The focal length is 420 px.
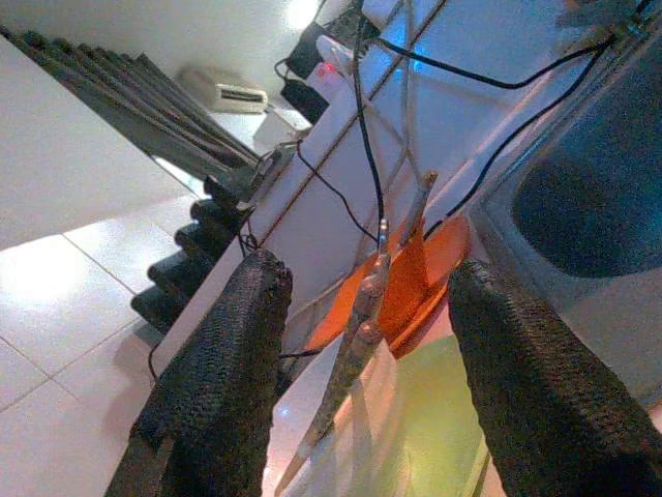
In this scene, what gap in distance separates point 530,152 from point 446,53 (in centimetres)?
17.2

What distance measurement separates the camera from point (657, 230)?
432 mm

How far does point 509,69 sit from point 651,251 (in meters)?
0.272

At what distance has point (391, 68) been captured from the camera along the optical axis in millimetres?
546

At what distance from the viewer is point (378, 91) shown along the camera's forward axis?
56.0 centimetres

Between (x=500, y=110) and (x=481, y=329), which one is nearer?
(x=481, y=329)

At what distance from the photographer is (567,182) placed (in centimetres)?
45.1

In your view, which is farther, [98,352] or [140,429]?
[98,352]

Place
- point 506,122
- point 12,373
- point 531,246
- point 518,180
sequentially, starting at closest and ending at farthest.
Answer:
point 531,246 → point 518,180 → point 506,122 → point 12,373

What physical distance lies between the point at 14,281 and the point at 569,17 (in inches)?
39.41

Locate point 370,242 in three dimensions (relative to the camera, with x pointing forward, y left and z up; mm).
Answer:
(612, -57, 6)

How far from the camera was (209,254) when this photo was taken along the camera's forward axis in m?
0.784

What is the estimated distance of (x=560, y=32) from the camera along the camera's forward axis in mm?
501

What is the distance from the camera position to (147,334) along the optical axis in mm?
885

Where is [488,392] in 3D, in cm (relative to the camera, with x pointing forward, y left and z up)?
(8.2, -3.1, -2.9)

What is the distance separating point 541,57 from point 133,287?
90.7 centimetres

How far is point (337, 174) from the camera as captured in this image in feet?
1.980

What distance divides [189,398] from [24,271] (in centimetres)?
97.8

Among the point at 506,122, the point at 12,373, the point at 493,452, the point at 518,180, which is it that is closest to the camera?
the point at 493,452

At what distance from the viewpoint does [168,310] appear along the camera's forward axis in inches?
32.67

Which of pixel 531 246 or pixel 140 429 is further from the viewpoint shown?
pixel 531 246

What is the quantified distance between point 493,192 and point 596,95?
0.143 m

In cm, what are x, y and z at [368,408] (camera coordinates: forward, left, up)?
(19.9, -1.8, -7.7)
